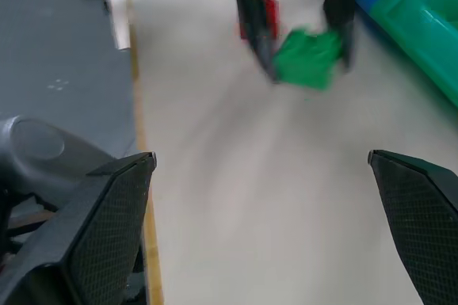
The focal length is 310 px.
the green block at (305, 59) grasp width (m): 0.04
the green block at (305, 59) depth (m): 0.19
